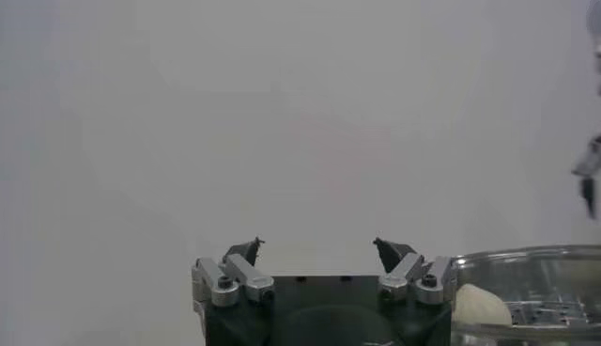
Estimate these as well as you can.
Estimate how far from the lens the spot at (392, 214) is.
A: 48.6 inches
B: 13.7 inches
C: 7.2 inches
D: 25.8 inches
D
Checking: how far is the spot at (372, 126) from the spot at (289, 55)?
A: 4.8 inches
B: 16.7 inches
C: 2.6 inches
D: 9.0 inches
D
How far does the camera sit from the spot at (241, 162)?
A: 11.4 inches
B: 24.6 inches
B
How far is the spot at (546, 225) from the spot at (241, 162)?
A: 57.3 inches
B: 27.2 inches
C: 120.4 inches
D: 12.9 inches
B
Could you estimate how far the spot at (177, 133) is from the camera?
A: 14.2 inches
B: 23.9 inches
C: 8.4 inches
B
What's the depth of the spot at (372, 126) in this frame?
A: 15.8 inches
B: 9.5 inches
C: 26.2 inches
C
